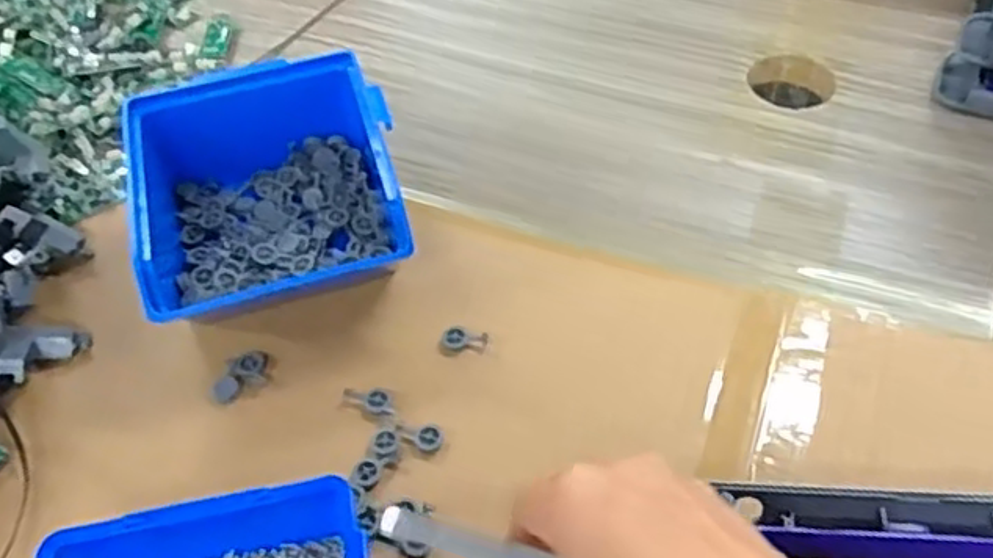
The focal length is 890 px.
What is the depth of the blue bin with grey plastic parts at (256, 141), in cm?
43.1
